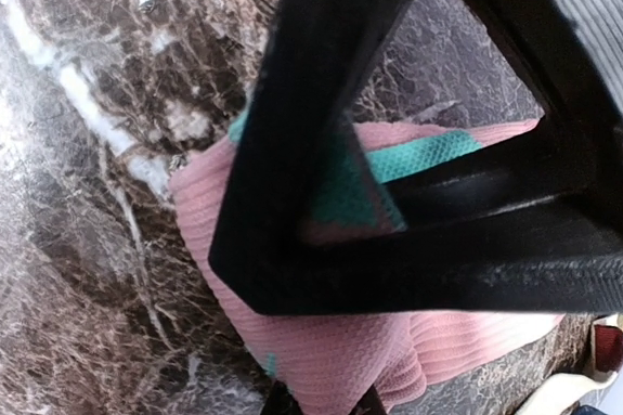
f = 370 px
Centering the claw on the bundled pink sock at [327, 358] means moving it 0.1 centimeters to the right and 3.6 centimeters up.
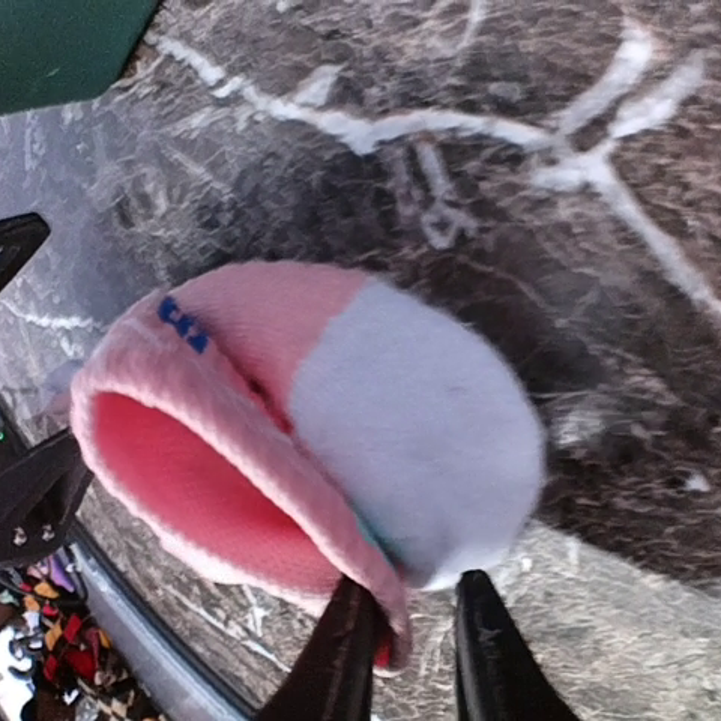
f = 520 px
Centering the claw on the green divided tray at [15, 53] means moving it 10.7 centimeters to the left and 12.2 centimeters up.
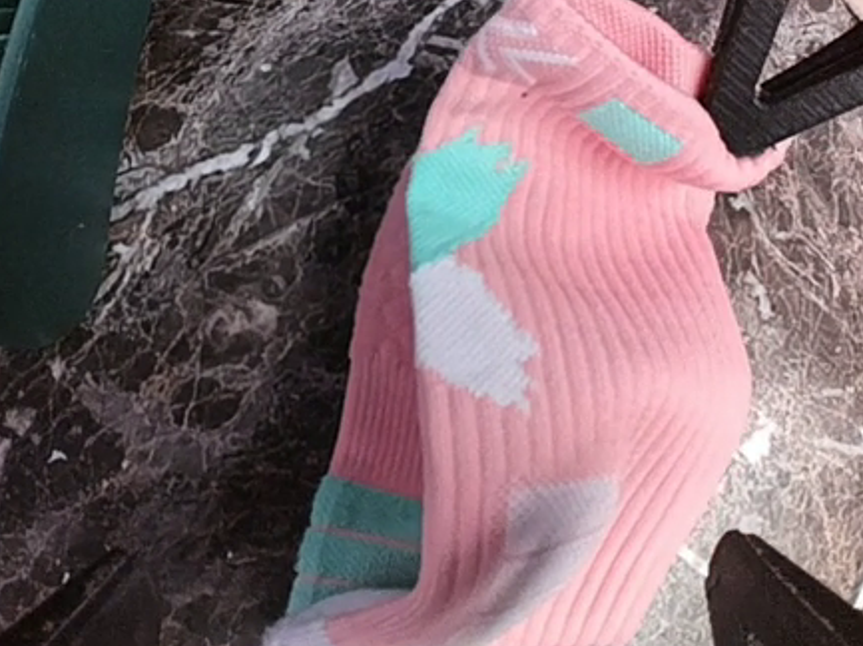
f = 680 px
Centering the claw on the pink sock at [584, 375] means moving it 3.1 centimeters to the right and 0.4 centimeters up.
